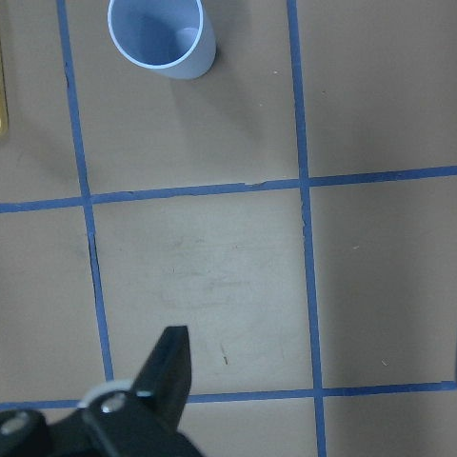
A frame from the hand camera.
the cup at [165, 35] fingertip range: 39.5 centimetres
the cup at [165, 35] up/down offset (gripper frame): up by 16.7 centimetres
